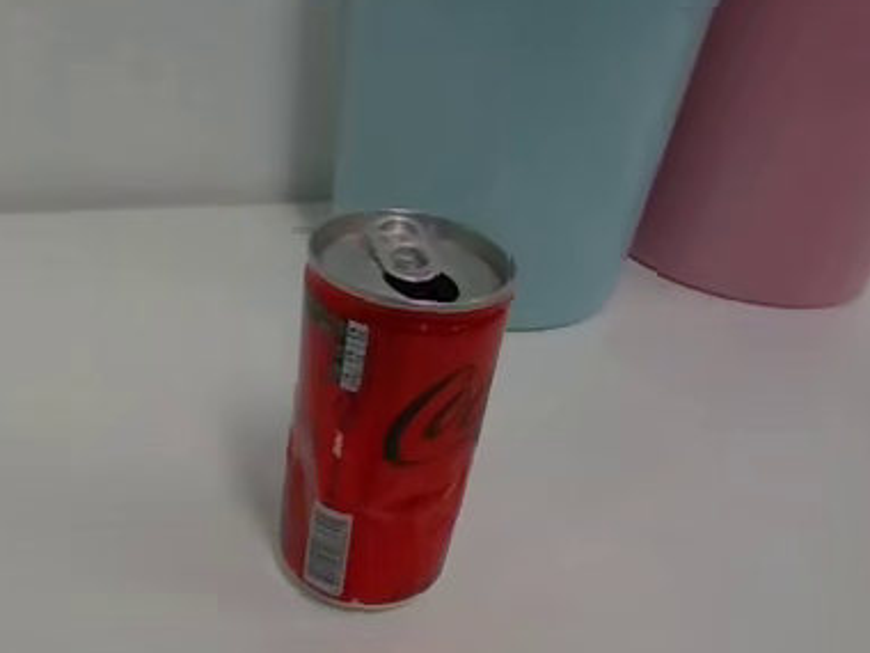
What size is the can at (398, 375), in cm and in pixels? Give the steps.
Physical size ≈ 11.1 cm
Opposite edges: (376, 606), (415, 214)
Size in pixels = √((415 − 376)² + (606 − 214)²) = 394 px
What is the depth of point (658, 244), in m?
0.475
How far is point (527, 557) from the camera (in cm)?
29.2
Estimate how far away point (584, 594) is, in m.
0.280
